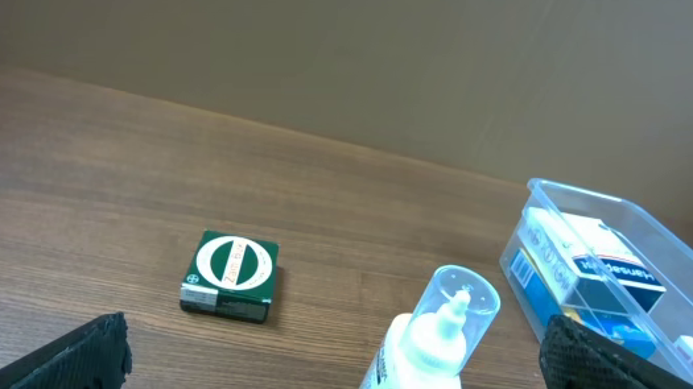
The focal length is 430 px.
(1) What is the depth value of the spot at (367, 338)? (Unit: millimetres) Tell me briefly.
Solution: The z-distance from the camera to the spot at (367, 338) is 329 mm.
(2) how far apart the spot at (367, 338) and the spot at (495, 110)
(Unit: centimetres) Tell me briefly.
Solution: Going straight from the spot at (367, 338) to the spot at (495, 110) covers 41.1 cm.
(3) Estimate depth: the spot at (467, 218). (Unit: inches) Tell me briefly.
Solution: The distance between the lens and the spot at (467, 218) is 21.1 in.
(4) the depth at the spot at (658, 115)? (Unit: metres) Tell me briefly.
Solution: The spot at (658, 115) is at a depth of 0.621 m.
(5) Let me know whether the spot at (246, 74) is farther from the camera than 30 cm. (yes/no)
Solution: Yes
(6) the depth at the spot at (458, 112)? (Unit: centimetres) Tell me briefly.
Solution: Relative to the camera, the spot at (458, 112) sits at a depth of 60.8 cm.
